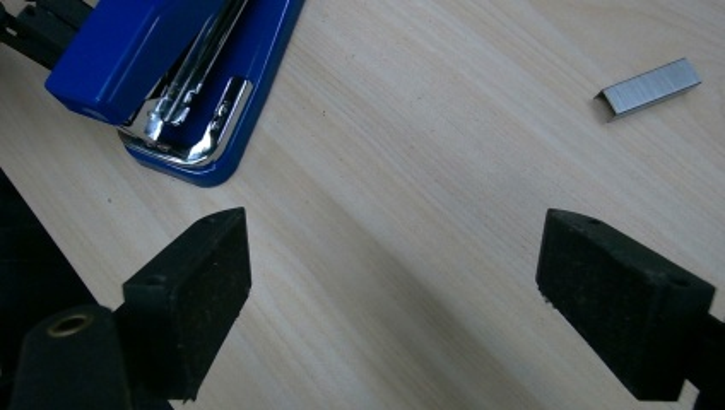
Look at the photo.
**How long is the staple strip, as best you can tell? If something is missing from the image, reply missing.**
37 millimeters.

